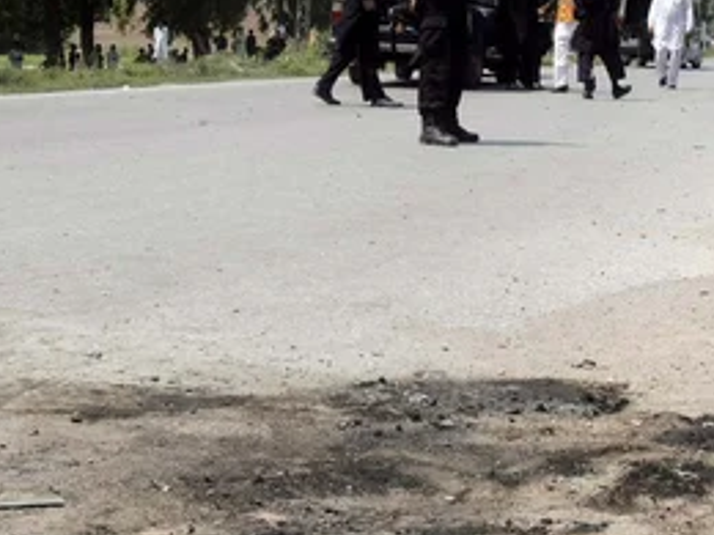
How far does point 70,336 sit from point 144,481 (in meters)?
2.06

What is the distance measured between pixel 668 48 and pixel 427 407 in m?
23.0

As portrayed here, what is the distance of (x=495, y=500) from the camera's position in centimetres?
437

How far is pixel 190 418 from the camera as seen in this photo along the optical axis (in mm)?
5183

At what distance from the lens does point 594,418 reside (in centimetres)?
535

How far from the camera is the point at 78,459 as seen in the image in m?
4.66

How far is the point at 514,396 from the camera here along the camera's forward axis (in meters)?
5.62

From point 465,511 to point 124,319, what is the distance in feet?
9.07

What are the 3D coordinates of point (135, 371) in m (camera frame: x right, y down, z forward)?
(-0.66, 0.31, 5.87)

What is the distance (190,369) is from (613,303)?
82.3 inches

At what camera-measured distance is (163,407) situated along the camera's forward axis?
210 inches

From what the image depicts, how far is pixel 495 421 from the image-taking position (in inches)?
207

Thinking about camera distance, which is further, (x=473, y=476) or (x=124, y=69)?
(x=124, y=69)

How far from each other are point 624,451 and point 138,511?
133 cm

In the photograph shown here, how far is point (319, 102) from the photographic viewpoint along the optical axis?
857 inches

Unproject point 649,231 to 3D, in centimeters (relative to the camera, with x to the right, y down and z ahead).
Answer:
(146, -18, 963)

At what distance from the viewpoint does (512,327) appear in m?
6.85

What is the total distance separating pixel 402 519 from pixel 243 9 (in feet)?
226

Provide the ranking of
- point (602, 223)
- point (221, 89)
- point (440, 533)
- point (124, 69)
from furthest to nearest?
point (124, 69)
point (221, 89)
point (602, 223)
point (440, 533)

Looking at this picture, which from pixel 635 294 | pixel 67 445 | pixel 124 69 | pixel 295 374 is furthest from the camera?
pixel 124 69

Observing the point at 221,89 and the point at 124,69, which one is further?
the point at 124,69

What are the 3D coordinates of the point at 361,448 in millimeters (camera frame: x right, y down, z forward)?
(10, 454, 4855)

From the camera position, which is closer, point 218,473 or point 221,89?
point 218,473
